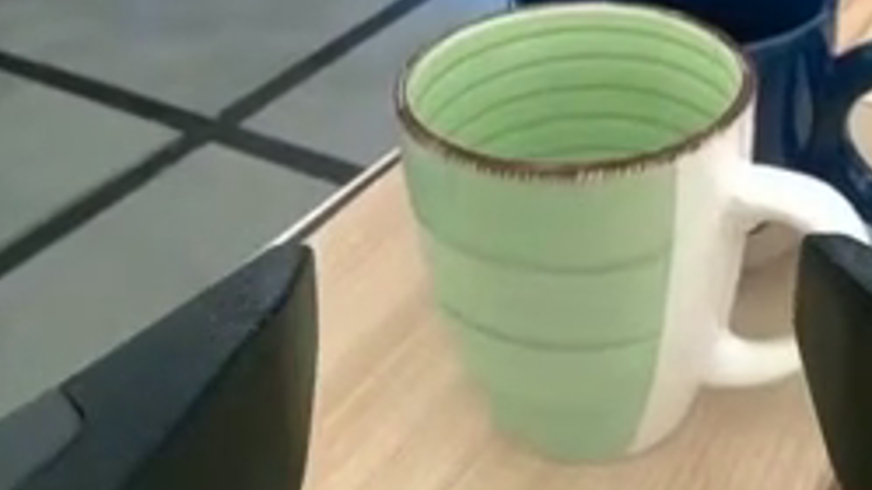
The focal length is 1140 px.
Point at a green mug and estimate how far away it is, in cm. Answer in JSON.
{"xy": [583, 274], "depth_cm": 26.2}
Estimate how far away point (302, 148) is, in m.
2.33
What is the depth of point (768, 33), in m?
0.39
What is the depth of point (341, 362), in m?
0.35
